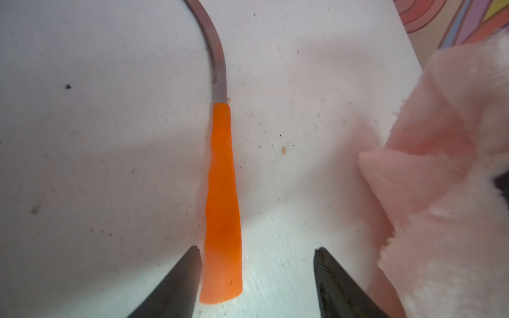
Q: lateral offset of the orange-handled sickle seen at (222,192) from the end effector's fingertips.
27 mm left
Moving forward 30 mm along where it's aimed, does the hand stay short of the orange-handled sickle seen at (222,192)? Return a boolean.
true
